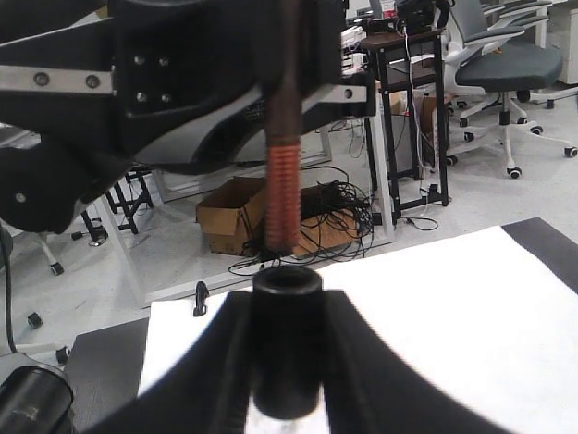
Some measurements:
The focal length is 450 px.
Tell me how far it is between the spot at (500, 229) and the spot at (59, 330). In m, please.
Roughly 1.923 meters
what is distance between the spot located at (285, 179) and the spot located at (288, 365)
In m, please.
Roughly 0.043 meters
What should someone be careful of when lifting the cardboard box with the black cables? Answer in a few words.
Don't snag the trailing cables.
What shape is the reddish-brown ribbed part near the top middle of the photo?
It is long, narrow and straight, like a bar or rod.
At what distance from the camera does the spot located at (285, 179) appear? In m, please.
Roughly 0.108 meters
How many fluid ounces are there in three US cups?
Three US cups is 24 US fluid ounces.
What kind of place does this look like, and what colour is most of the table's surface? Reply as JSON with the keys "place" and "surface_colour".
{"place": "lab or office", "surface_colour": "white"}
